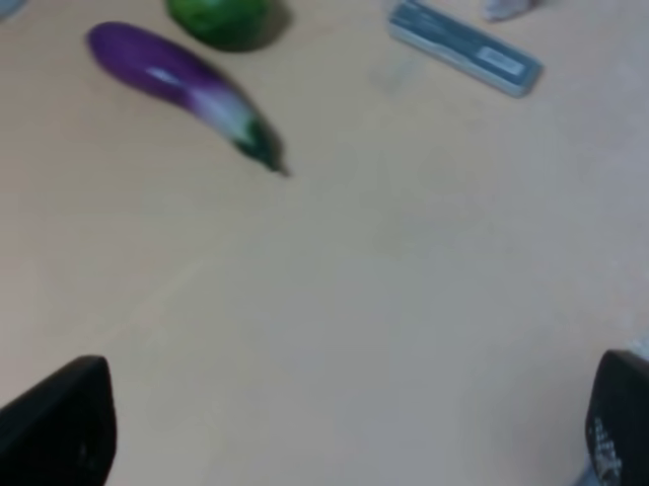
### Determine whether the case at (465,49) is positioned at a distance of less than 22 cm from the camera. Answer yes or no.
No

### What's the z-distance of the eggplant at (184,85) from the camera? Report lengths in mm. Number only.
471

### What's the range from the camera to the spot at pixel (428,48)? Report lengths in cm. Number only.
49.4

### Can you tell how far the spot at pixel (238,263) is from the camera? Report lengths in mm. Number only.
460

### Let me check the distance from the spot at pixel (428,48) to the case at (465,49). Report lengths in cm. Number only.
3.0

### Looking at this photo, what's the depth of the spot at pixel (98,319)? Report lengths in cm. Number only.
45.5

